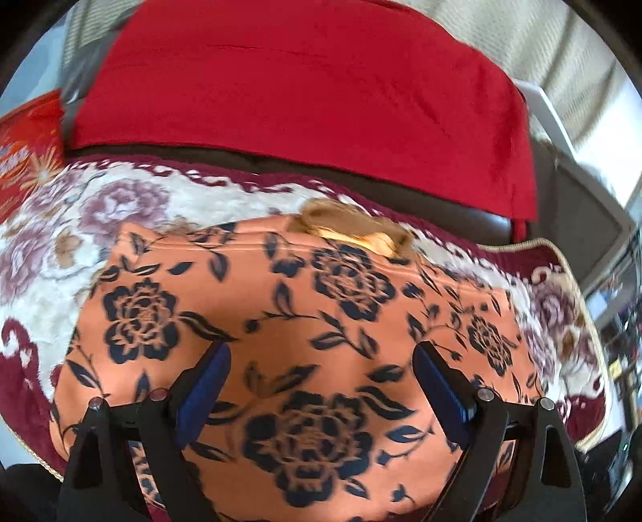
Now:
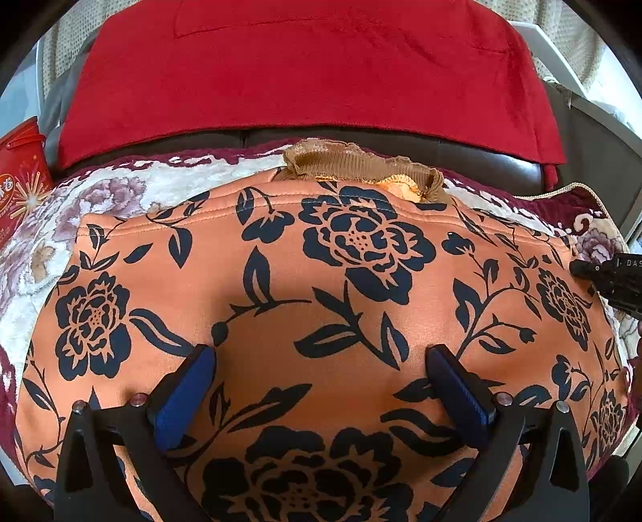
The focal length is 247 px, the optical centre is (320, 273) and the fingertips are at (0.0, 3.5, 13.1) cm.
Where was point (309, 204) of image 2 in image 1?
[316, 254]
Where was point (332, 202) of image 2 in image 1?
[332, 254]
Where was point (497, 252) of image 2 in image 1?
[440, 300]
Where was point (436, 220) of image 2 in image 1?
[400, 272]
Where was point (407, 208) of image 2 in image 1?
[381, 262]
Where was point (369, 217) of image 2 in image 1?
[354, 267]
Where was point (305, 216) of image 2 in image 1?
[313, 262]
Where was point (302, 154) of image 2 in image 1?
[312, 210]
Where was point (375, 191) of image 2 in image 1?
[360, 250]
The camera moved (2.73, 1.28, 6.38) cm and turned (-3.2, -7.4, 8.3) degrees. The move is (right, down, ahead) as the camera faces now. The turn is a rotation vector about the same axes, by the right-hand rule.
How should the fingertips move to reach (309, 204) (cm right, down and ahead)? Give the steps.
In image 1: (316, 254)
Lens distortion: small
With the camera's turn undone = (316, 254) rotated by (3.2, 7.4, -8.3) degrees = (344, 238)
Parallax in x = 344 - 309 = 35 px
Pixels from centre = 344 - 320 = 24 px
Depth = (focal length * move right - pixels from centre * move ahead) / parallax = (247 * 2.73 - 24 * 6.38) / 35 = (674.31 - 153.12) / 35 = 521.19 / 35 = 14.9 cm
Right of the camera = (x - centre x) * depth / focal length = (309 - 320) * 14.9 / 247 = -0.7 cm
Down from the camera = (y - centre y) * depth / focal length = (204 - 273) * 14.9 / 247 = -4.2 cm
Offset = (right, down, depth) - fingertips = (-0.7, -4.2, 14.9) - (0.0, 3.5, 13.1) = (-0.7, -7.7, 1.8) cm
If I closed now, would that point be between the fingertips? no
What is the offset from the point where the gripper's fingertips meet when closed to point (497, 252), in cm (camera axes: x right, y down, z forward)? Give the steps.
In image 1: (440, 300)
Lens distortion: too large to triangulate
Depth: about 14.3 cm
Right of the camera: about 12.6 cm
Down from the camera: about -1.5 cm
Offset = (right, down, depth) - fingertips = (12.6, -1.5, 14.3) - (0.0, 3.5, 13.1) = (12.6, -5.0, 1.2) cm
If I closed now, would that point be between the fingertips? no
